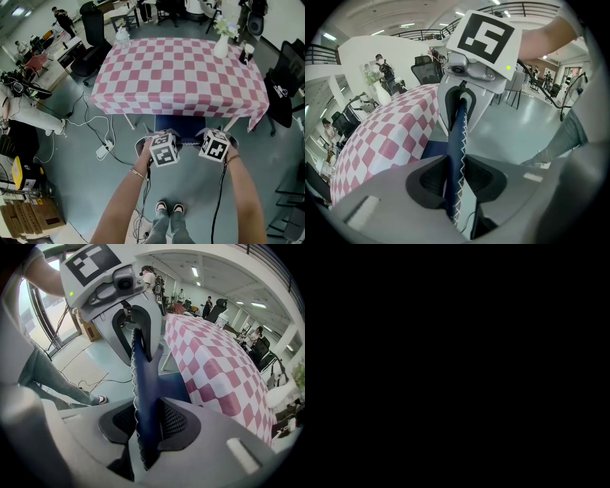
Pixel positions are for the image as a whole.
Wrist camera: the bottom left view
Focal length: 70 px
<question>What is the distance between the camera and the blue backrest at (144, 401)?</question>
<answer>roughly 88 millimetres</answer>
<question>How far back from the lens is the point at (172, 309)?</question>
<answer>roughly 3850 millimetres</answer>
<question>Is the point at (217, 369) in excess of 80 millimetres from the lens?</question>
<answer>yes</answer>
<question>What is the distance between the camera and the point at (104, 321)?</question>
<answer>roughly 83 millimetres</answer>
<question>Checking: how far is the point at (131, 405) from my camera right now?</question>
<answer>roughly 78 millimetres</answer>
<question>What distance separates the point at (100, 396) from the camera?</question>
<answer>roughly 702 millimetres</answer>
